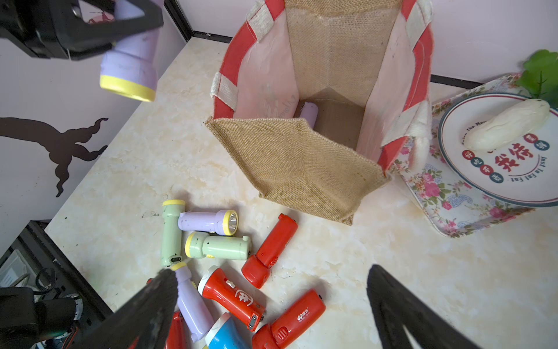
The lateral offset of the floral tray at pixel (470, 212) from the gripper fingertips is 0.330 metres to the right.
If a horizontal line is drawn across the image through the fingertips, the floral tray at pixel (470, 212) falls above it.
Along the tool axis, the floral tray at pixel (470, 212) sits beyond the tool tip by 0.200 metres.
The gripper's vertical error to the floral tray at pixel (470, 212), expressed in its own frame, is 0.119 metres down.
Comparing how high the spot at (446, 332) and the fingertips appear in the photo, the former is lower.
